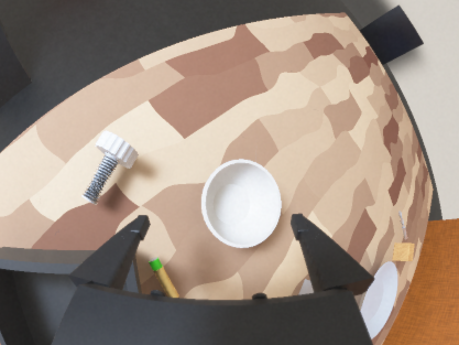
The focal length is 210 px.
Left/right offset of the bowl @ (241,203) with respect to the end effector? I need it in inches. 0.7 in to the right, more or less.
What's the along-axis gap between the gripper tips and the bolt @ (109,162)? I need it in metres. Close to 0.050 m.
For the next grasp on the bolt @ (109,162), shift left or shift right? Left, no doubt.
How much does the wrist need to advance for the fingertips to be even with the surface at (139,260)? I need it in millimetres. 24 mm forward.
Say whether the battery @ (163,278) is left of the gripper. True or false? true
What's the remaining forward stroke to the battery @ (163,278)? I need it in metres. Close to 0.015 m.
